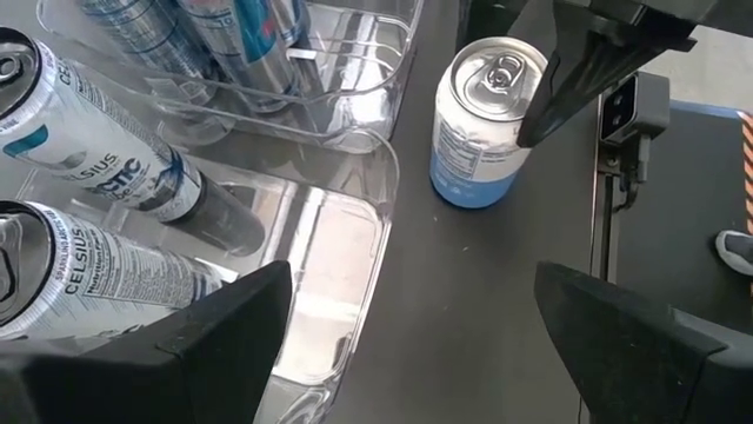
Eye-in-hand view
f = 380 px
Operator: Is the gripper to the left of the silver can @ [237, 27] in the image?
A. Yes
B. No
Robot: B
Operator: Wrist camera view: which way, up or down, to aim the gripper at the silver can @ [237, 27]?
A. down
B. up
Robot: B
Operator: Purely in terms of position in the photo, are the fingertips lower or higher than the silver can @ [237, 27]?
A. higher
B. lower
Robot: B
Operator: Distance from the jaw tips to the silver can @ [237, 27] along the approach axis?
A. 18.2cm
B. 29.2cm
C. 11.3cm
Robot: A
